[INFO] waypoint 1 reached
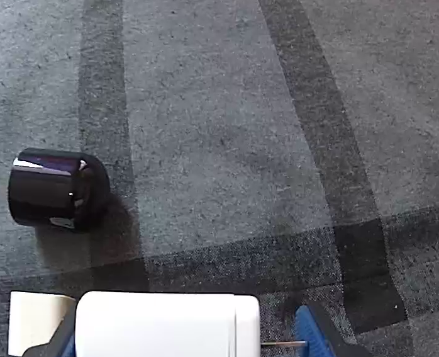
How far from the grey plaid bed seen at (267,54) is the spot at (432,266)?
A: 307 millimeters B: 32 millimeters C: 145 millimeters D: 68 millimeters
C
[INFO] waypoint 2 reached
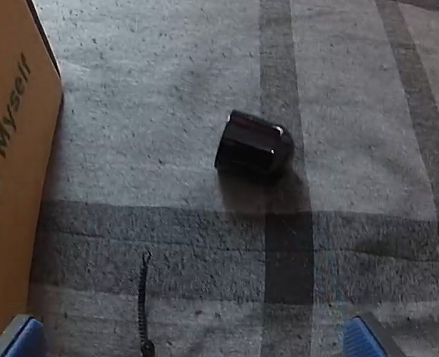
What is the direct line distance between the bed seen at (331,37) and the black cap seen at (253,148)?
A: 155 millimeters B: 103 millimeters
A
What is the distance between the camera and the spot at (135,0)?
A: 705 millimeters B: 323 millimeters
B
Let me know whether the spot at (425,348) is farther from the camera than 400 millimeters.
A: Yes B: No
B
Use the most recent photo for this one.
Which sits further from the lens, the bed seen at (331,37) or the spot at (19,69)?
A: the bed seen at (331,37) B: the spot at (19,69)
A
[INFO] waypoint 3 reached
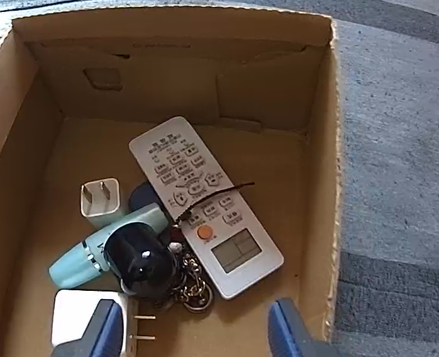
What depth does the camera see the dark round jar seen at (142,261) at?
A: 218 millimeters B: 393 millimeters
A
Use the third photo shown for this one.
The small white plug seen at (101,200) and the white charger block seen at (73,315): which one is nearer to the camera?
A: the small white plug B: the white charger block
B
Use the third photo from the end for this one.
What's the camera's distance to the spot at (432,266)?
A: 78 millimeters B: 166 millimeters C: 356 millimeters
B
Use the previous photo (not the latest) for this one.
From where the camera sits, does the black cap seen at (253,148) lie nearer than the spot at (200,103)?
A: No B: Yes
B
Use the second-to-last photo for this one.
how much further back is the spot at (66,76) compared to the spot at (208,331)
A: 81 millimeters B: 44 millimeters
A
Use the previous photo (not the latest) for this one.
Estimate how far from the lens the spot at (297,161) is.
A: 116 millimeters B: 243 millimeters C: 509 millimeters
B
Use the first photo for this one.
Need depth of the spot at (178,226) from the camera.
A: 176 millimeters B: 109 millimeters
A
